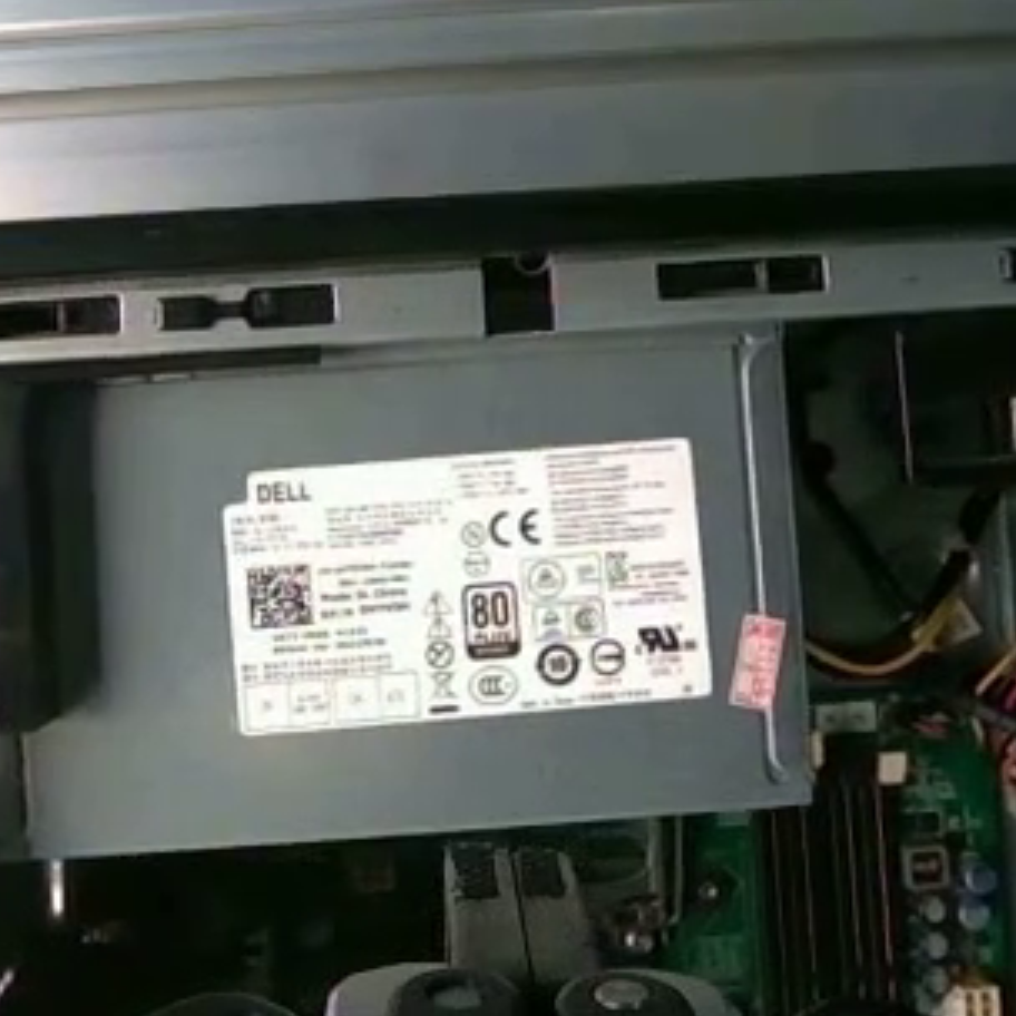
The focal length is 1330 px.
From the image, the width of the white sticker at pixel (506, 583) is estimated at four centimetres.
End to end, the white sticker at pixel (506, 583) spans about eight centimetres.
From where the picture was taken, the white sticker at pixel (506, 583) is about twenty-two centimetres away.
